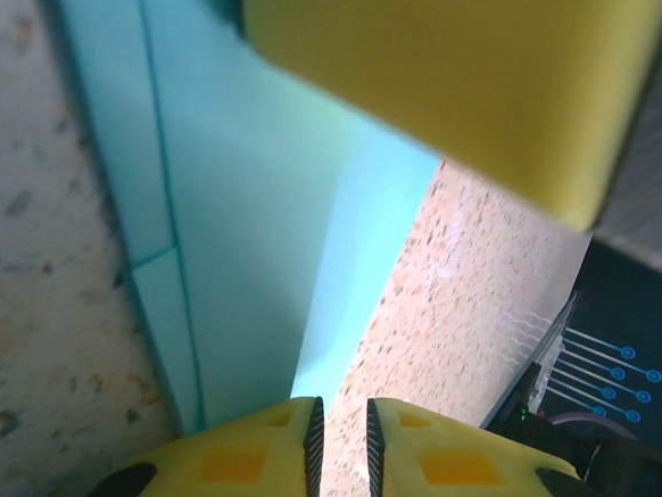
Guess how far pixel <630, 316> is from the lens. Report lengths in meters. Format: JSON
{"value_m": 0.608}
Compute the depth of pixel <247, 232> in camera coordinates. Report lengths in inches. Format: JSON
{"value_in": 2.9}
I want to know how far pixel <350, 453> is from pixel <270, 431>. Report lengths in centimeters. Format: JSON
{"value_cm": 8.0}
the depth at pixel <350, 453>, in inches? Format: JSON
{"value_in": 5.6}
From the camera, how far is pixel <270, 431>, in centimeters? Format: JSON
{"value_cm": 7.3}
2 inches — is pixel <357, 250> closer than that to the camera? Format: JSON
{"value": false}
